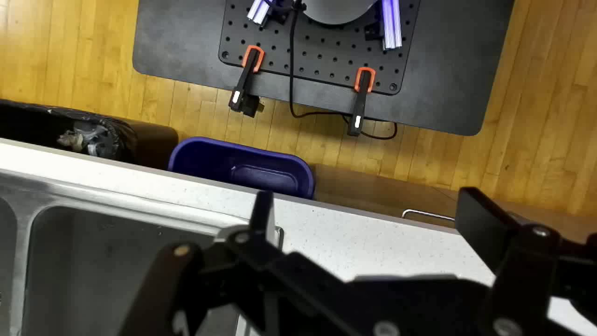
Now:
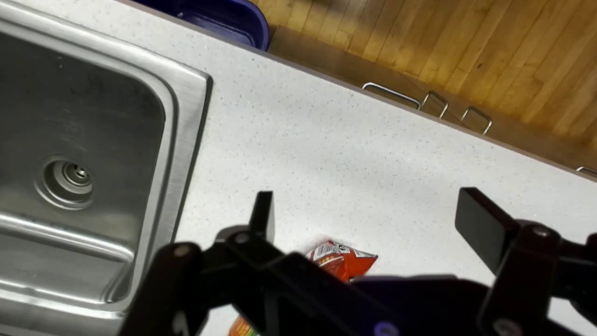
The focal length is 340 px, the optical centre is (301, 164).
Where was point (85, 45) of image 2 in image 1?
[188, 220]
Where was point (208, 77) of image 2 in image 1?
[280, 229]
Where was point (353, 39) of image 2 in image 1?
[383, 164]
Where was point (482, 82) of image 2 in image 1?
[514, 182]
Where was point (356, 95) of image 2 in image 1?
[400, 226]
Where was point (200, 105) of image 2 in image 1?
hidden
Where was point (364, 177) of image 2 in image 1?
hidden
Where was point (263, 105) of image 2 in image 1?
[325, 245]
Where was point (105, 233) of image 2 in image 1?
out of view
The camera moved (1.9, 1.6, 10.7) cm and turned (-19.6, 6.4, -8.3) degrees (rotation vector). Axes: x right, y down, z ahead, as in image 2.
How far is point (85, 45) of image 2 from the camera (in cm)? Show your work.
Match in image 1: (188, 220)
Lens distortion: small
Without the rotation = (188, 220) rotated by (19.6, -6.4, 8.3) degrees = (144, 82)
Parallax in x = 144 - 85 = 59 px
Pixels from centre = 144 - 301 = -157 px
Depth = (focal length * move right - pixels from centre * move ahead) / parallax = (340 * 1.9 - (-157) * 10.7) / 59 = (646 - (-1679.9)) / 59 = 2325.9 / 59 = 39.4 cm
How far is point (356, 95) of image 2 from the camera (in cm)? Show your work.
Match in image 1: (400, 226)
Lens distortion: small
Without the rotation = (400, 226) rotated by (19.6, -6.4, 8.3) degrees = (358, 119)
Parallax in y = 119 - 95 = 24 px
Pixels from centre = 119 - 164 = -45 px
Depth = (focal length * move down - pixels from centre * move ahead) / parallax = (340 * 1.6 - (-45) * 10.7) / 24 = (544 - (-481.5)) / 24 = 1025.5 / 24 = 42.7 cm
